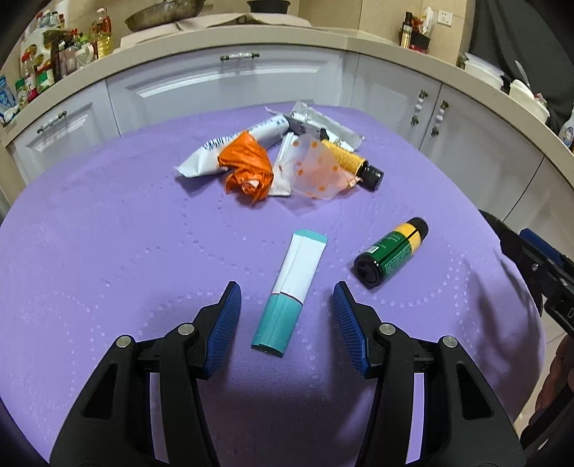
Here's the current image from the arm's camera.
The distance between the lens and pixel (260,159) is 17.0 centimeters.
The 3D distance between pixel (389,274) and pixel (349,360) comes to 5.8 centimeters.
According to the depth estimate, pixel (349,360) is 10.6 centimeters from the camera.
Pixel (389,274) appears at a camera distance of 12.8 centimeters.
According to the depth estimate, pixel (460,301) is 12.7 centimeters from the camera.
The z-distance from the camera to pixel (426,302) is 12.8 centimeters.
